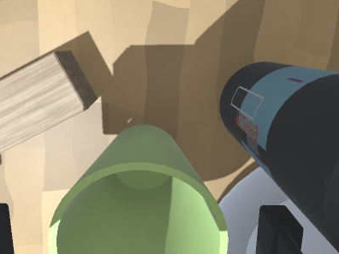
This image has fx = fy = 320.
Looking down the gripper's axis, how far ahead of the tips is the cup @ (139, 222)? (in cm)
5.8 cm
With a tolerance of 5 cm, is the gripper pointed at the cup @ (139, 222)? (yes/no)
Yes
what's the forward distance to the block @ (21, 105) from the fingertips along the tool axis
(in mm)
57 mm
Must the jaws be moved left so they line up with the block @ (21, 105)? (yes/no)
Yes
